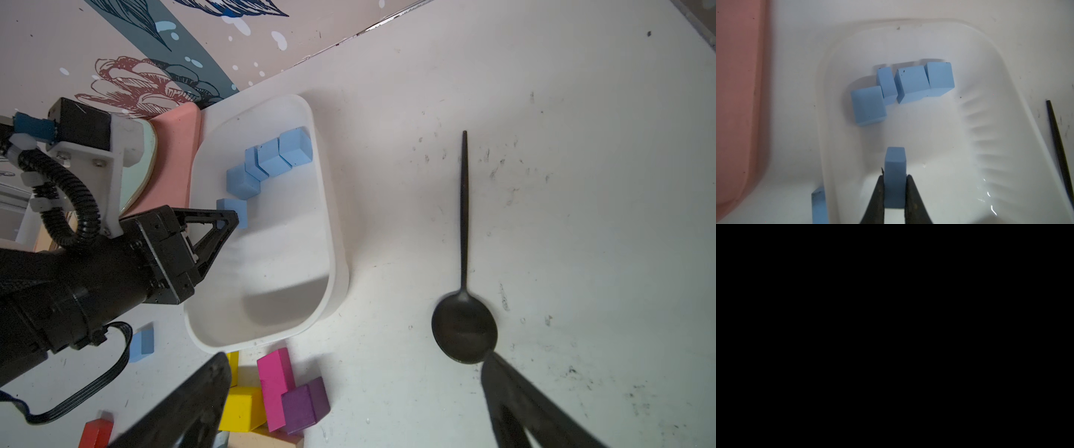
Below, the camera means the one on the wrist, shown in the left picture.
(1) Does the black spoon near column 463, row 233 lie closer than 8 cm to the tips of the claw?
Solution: nope
